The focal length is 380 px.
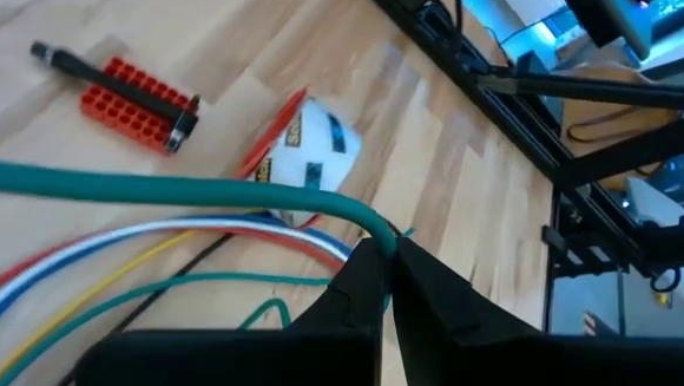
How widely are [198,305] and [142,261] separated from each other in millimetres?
47

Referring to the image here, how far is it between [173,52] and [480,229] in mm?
373

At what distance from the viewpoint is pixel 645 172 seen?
1.08m

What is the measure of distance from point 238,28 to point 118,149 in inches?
6.34

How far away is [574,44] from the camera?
2.56m

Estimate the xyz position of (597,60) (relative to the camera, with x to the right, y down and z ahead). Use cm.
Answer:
(84.6, -43.8, 124.8)

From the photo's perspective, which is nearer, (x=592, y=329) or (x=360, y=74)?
(x=360, y=74)

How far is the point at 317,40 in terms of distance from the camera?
1.318ft

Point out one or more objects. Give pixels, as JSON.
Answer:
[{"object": "green cord", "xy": [138, 189]}]

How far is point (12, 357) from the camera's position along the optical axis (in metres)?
0.20

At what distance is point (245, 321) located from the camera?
272 mm

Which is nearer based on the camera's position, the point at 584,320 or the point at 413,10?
the point at 413,10

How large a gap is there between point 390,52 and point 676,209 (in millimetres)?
865

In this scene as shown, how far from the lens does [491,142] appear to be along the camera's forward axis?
53.5cm

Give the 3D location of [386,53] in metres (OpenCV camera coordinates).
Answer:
(0.054, -0.169, 0.461)

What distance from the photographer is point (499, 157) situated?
53.5cm

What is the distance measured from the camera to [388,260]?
88mm
